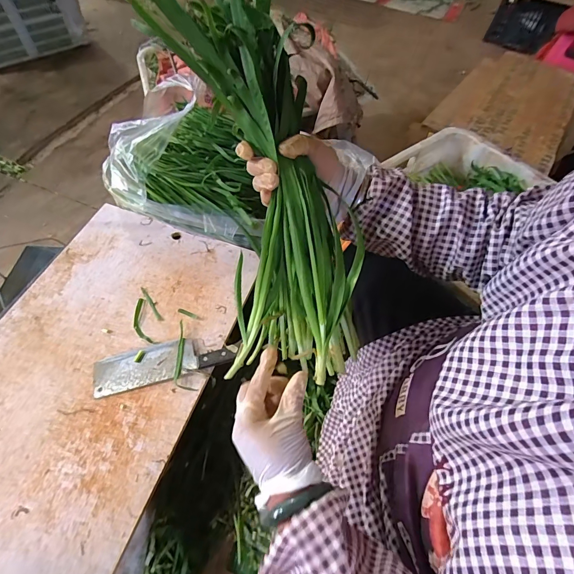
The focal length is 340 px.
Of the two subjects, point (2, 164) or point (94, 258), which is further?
point (2, 164)

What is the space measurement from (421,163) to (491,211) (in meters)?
0.628

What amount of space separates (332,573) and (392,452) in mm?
171

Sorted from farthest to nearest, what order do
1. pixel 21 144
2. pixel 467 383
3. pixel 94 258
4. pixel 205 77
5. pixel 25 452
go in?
1. pixel 21 144
2. pixel 94 258
3. pixel 25 452
4. pixel 205 77
5. pixel 467 383

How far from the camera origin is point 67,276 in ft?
2.200

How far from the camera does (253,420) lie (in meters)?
0.338

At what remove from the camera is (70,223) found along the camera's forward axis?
43.72 inches

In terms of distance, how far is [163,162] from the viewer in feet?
2.316

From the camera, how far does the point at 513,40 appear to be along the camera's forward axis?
1.796m

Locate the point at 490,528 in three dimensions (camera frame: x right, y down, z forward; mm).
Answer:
(126, 149, 221)

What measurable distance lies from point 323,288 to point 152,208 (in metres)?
0.468

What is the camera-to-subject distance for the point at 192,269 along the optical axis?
697mm

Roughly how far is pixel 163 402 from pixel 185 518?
0.795 ft

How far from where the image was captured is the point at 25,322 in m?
0.622

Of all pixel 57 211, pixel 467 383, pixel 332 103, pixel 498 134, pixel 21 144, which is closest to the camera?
pixel 467 383

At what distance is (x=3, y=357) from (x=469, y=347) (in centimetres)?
71.5

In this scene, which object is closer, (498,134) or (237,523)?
(237,523)

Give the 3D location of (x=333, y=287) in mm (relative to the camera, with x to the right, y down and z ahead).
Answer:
(52, -1, 380)

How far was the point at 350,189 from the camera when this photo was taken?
0.416 meters

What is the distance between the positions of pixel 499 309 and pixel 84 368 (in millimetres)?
624

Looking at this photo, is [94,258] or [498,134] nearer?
[94,258]

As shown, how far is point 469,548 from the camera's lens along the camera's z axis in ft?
0.751

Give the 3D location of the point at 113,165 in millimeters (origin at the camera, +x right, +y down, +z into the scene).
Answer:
(-362, -254, 685)
